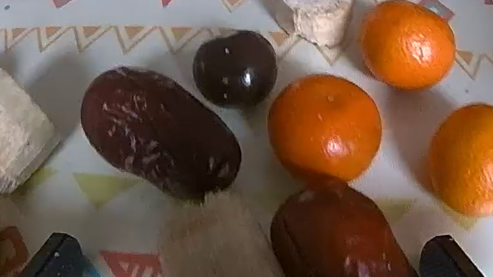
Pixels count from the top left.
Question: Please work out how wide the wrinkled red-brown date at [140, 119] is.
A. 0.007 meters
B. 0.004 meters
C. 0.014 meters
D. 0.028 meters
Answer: D.

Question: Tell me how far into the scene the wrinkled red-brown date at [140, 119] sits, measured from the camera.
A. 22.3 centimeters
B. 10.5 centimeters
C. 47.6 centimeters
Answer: B.

